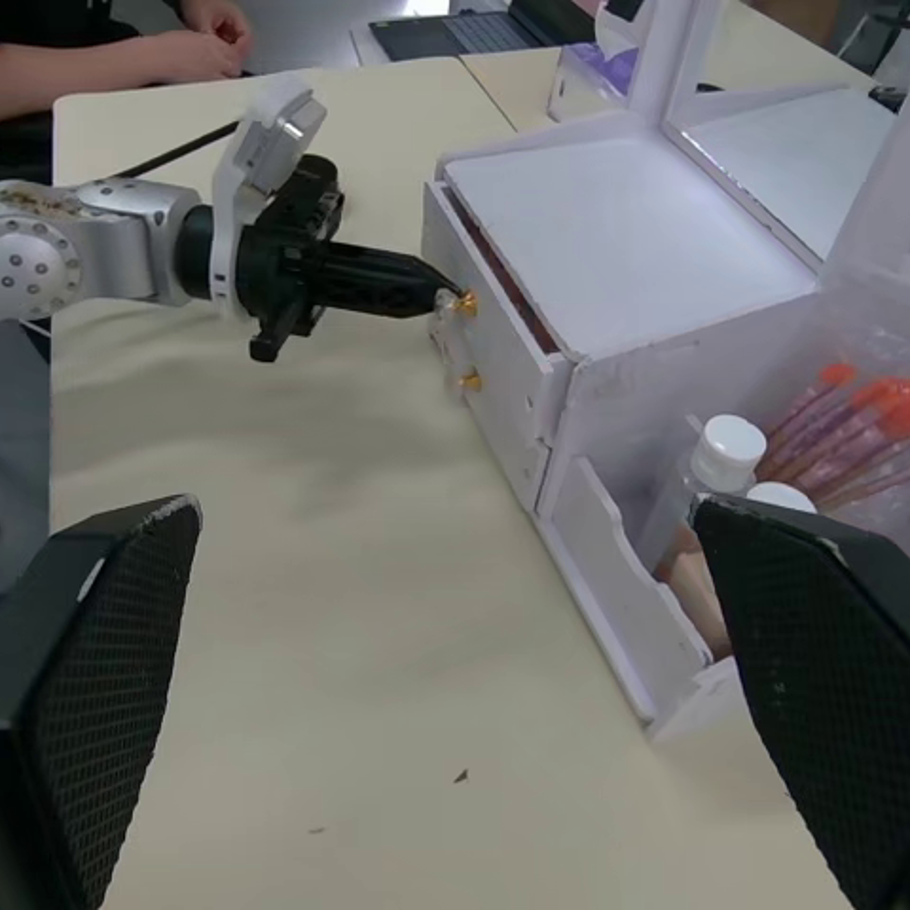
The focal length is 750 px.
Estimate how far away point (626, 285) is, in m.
0.316
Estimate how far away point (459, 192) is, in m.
0.370
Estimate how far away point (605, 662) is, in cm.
33.6
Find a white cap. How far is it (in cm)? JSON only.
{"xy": [730, 446], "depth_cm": 26.9}
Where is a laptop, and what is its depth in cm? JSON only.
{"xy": [510, 33], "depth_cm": 118.2}
